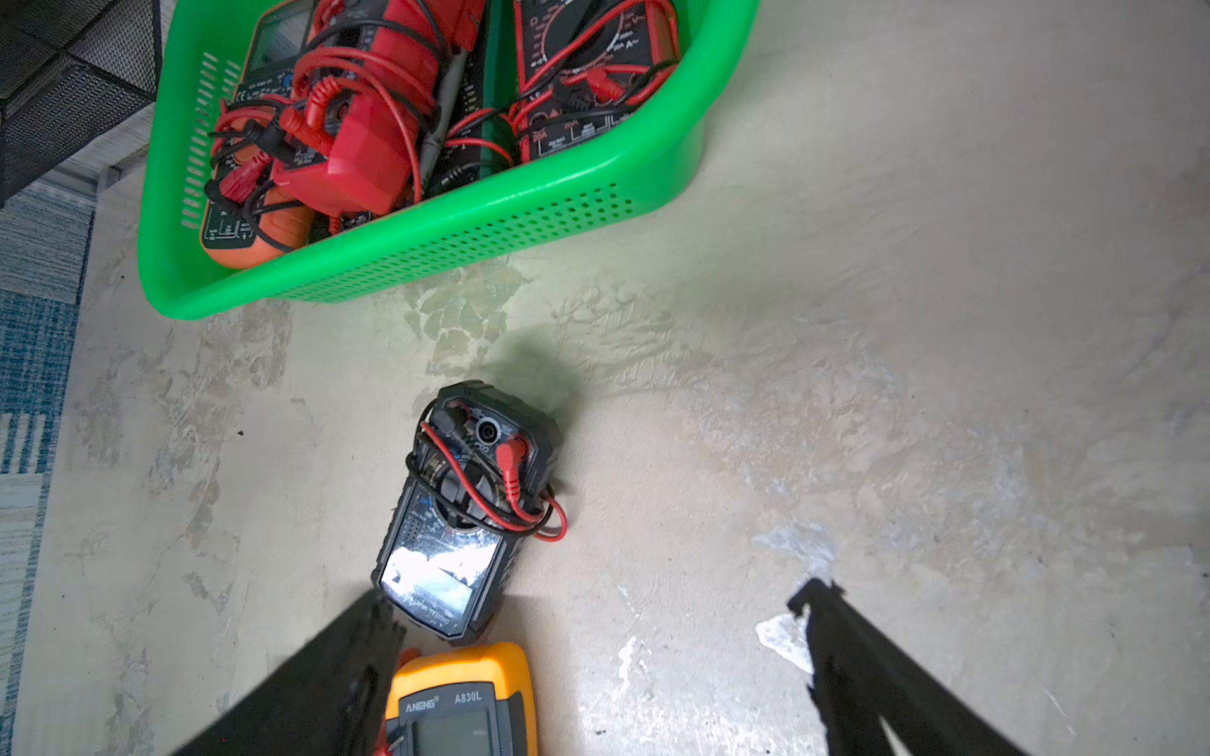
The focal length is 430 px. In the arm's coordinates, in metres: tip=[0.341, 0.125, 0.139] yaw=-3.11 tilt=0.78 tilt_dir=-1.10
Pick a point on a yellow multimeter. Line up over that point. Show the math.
Yellow multimeter: pixel (465, 701)
Where the gripper would land: (700, 544)
Error right in the picture: about -0.110 m
Error up in the picture: about -0.071 m
Picture right, in the arm's axes = (cos(yaw), sin(yaw)) = (cos(-3.11), sin(-3.11)) = (-1.000, -0.032)
Picture up, in the arm's axes = (-sin(yaw), cos(yaw)) = (0.032, -1.000)
Move = error right * picture right + error up * picture up = -0.110 * (-1.000, -0.032) + (-0.071) * (0.032, -1.000) = (0.108, 0.075) m
Goal = tip + move = (0.341, 0.125) + (0.108, 0.075) = (0.449, 0.200) m
Distance to move = sqrt(0.108^2 + 0.075^2) = 0.131 m
Lined up already (within 0.02 m)? 0.131 >= 0.02, so no
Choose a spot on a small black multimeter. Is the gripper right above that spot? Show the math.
Small black multimeter: pixel (468, 510)
Where the gripper would land: (700, 544)
Error right in the picture: about -0.109 m
Error up in the picture: about 0.013 m
Picture right, in the arm's axes = (cos(yaw), sin(yaw)) = (cos(-3.11), sin(-3.11)) = (-1.000, -0.032)
Picture up, in the arm's axes = (-sin(yaw), cos(yaw)) = (0.032, -1.000)
Move = error right * picture right + error up * picture up = -0.109 * (-1.000, -0.032) + 0.013 * (0.032, -1.000) = (0.109, -0.010) m
Goal = tip + move = (0.341, 0.125) + (0.109, -0.010) = (0.450, 0.115) m
Distance to move = sqrt(0.109^2 + (-0.010)^2) = 0.109 m
Lined up (within 0.02 m)? 0.109 >= 0.02, so no
